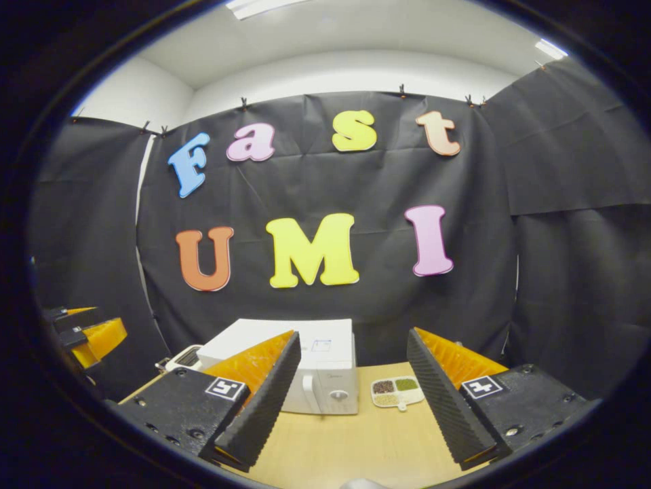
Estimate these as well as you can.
What's the depth of the point at [519, 282] in this frame in millimetres?
Maybe 670 mm.
Depth check: is the microwave near [309, 363] in front of the point at [327, 344] from the camera's point of view? Answer yes or no.
yes
So how far away from us is the point at [310, 244] in this picture in millimetres?
849 mm, roughly.
I need the actual distance from the microwave near [309, 363] to the point at [255, 128], not the on-screen one. Report lengths in millimetres.
Looks like 1061 mm.
Of the point at [317, 399] and the point at [402, 272], which one is farther from the camera?
I'd go with the point at [402, 272].
